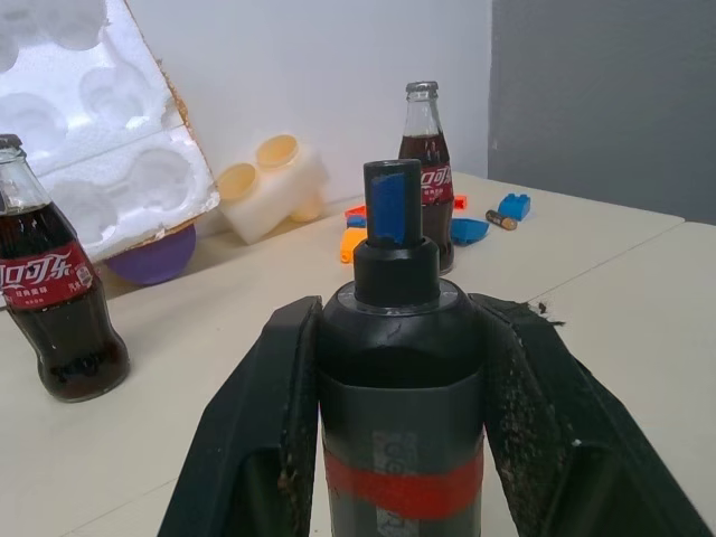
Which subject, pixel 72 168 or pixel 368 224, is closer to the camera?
pixel 368 224

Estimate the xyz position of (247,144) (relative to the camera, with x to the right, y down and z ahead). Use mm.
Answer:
(-146, -167, 584)

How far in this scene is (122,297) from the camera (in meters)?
0.47

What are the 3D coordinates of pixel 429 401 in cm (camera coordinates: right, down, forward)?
(1.3, 2.3, 7.8)

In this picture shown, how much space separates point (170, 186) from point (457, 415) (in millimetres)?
441

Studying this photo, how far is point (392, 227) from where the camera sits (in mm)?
81

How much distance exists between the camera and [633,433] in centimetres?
6.2

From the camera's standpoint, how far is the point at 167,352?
36.1 centimetres

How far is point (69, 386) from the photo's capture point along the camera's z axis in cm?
30.9

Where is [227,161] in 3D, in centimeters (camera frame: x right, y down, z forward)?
(-17.2, -14.3, 58.0)

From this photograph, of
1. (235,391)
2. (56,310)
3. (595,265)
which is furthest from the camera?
(595,265)

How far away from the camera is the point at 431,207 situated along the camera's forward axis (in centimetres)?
40.6

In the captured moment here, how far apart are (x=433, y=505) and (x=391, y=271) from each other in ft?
0.15

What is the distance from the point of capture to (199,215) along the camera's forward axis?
1.521ft

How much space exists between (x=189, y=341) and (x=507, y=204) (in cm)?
39.2

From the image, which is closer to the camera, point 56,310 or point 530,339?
point 530,339

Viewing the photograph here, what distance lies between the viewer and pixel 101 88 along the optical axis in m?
0.42

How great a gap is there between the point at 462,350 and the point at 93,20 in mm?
498

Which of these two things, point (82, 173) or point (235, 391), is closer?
point (235, 391)

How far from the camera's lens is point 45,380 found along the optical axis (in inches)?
12.21

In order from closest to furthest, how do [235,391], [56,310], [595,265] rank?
[235,391]
[56,310]
[595,265]

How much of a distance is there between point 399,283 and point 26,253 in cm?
28.6
